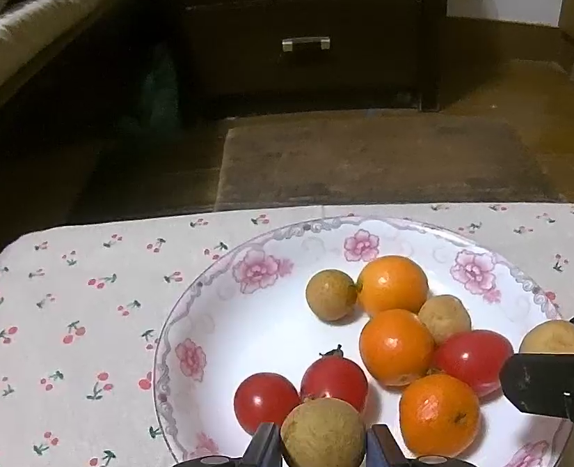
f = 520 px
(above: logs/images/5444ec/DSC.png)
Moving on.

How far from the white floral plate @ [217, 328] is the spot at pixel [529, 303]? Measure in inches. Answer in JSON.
{"answer_in": 5.9}

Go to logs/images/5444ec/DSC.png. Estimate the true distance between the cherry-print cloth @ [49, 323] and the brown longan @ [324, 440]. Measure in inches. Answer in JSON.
{"answer_in": 8.2}

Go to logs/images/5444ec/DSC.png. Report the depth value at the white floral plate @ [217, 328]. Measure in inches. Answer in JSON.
{"answer_in": 9.6}

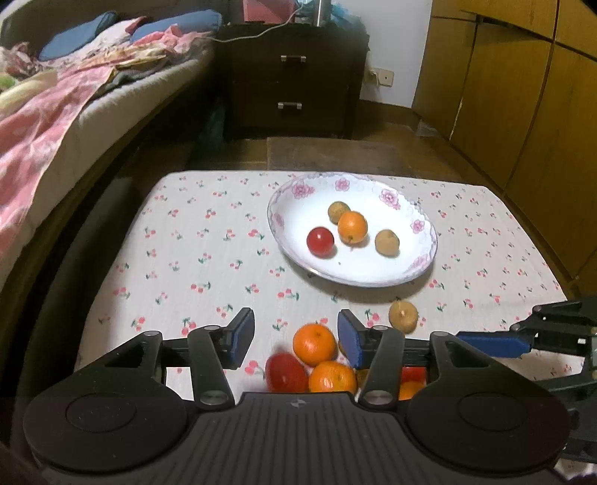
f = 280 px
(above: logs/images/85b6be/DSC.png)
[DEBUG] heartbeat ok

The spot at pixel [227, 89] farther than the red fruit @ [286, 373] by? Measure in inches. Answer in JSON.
{"answer_in": 27.5}

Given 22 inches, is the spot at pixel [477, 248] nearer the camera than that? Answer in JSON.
{"answer": true}

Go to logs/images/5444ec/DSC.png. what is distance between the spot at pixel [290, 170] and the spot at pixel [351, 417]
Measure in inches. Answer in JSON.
{"answer_in": 11.4}

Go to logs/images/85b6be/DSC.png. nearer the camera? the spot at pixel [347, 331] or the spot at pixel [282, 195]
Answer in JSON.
{"answer": "spot at pixel [347, 331]"}

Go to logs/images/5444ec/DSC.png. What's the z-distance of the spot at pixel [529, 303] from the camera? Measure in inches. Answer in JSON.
{"answer_in": 8.9}

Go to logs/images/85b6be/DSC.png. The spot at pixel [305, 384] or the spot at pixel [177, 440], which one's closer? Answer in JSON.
{"answer": "spot at pixel [177, 440]"}

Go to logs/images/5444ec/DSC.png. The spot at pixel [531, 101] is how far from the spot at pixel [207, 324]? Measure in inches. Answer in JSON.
{"answer_in": 43.7}

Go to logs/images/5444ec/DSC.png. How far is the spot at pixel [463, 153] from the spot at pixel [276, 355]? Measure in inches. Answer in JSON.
{"answer_in": 10.5}

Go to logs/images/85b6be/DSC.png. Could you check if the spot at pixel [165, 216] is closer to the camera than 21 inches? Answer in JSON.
{"answer": true}

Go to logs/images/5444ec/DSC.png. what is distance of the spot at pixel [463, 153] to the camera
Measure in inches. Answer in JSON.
{"answer_in": 16.4}

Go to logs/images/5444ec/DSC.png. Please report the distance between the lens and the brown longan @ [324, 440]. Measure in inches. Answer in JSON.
{"answer_in": 5.3}

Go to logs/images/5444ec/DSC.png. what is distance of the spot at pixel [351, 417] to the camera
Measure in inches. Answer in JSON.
{"answer_in": 5.5}

